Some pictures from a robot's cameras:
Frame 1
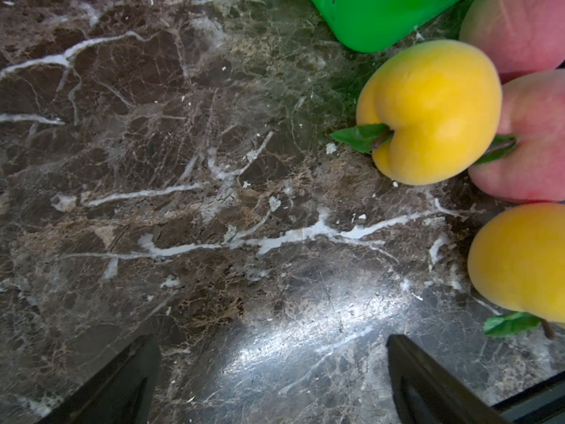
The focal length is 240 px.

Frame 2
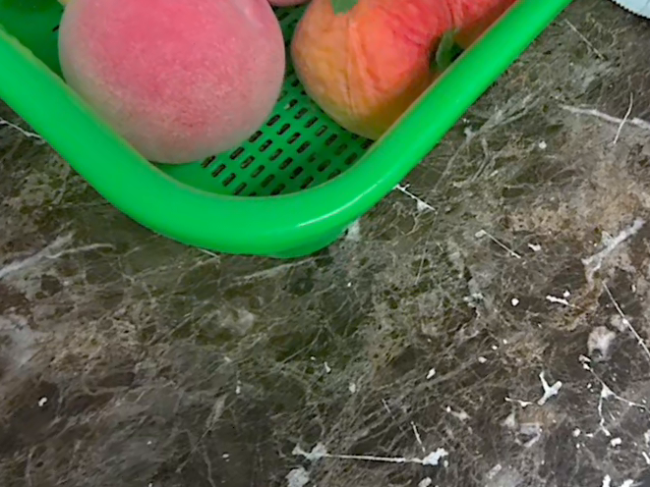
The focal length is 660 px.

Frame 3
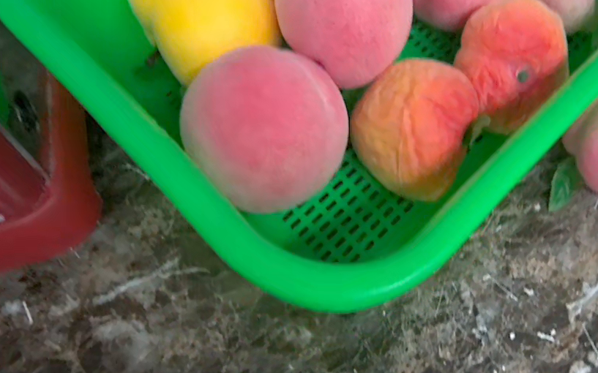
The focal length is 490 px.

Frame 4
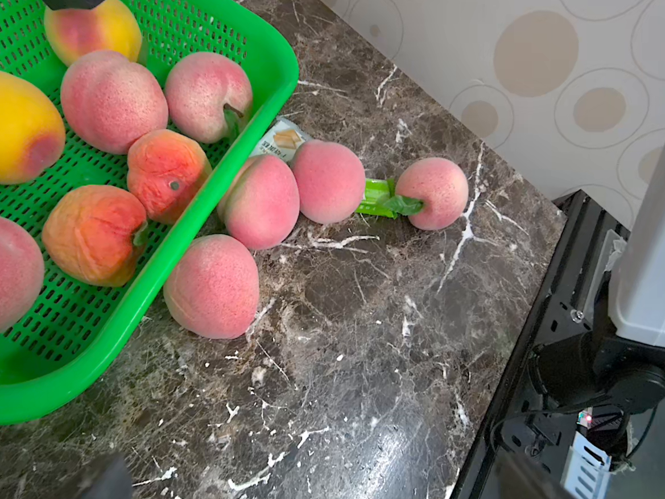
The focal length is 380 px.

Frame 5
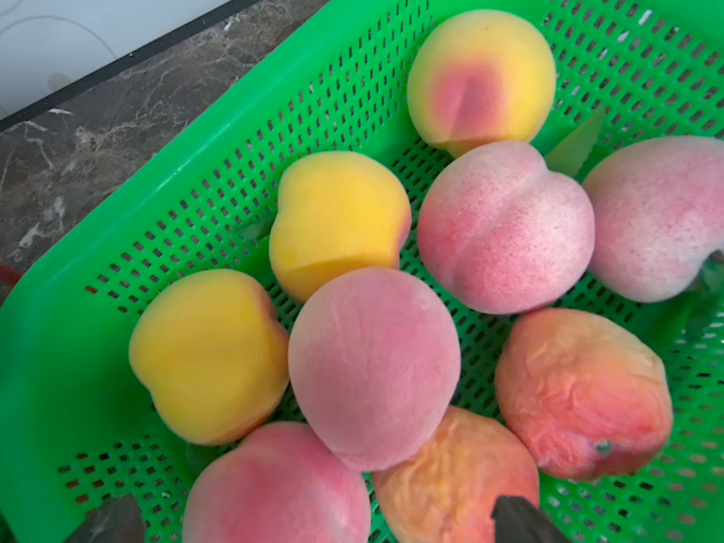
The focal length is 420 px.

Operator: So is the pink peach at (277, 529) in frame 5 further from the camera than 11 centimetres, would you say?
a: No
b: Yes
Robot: b
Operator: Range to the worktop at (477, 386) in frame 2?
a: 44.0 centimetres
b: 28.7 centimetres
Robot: b
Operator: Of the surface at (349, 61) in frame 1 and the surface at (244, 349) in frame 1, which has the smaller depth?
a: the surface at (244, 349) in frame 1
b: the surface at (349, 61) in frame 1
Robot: a
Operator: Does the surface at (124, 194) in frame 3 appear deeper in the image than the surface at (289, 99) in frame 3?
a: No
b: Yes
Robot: b
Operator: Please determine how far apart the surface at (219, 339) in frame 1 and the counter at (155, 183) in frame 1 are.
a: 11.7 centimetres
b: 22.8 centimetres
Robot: a
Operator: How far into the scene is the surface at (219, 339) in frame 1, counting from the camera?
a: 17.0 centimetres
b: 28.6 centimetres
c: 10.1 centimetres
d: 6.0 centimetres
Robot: a
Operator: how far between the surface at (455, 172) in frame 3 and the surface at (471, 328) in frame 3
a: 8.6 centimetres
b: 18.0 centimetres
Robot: a
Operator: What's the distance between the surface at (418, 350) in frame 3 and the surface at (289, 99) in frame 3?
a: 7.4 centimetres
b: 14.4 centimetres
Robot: b
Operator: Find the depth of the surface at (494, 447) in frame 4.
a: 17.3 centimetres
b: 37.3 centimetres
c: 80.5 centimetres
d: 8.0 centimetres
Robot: b
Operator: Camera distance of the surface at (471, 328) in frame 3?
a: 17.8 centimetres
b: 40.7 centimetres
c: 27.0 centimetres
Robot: c
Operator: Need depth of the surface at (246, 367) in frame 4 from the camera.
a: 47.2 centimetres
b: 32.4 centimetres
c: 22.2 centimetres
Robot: b
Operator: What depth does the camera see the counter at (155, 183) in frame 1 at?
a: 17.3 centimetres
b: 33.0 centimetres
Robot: a
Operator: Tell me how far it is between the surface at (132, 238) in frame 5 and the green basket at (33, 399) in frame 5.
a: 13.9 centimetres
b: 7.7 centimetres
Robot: b
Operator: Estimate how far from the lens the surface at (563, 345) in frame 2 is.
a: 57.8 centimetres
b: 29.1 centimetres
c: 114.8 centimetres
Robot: b
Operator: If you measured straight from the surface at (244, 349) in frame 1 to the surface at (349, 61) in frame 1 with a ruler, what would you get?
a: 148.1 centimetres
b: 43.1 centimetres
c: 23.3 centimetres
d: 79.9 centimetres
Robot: c
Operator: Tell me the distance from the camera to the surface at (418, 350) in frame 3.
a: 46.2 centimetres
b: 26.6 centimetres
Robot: b
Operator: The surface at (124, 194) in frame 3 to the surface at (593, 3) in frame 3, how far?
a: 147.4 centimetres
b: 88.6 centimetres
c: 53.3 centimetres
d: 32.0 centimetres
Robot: d
